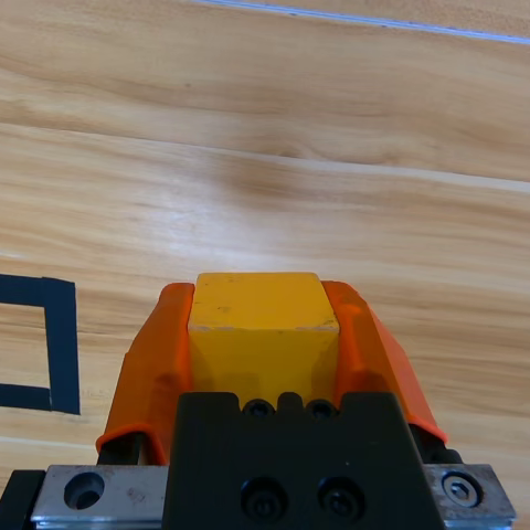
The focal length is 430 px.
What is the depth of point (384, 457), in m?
0.07
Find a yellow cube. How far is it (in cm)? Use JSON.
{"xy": [264, 328], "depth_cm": 11.0}
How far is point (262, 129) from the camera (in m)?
0.22
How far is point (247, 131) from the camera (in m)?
0.22
